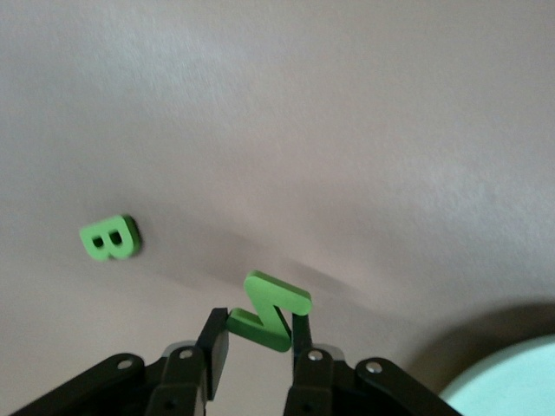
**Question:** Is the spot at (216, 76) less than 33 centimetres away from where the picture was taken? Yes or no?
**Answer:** yes

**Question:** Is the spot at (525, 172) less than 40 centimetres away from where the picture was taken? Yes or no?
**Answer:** yes

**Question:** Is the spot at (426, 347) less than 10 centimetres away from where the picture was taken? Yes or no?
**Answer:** no

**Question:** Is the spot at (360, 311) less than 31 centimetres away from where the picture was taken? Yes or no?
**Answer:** yes

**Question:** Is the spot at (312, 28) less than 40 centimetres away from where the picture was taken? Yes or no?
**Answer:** yes

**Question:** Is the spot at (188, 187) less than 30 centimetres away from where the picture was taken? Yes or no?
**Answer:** yes

